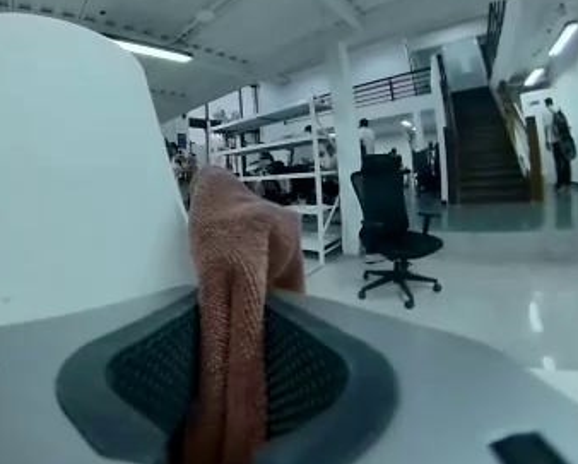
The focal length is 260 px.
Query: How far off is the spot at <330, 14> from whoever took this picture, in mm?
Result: 2416 millimetres
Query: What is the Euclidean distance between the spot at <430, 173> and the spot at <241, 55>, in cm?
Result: 500.0 centimetres
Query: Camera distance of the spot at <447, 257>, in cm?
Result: 265.5 centimetres
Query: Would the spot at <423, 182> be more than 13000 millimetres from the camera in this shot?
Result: no
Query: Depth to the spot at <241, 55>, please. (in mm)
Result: 3287 millimetres
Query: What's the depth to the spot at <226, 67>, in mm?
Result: 3325 millimetres
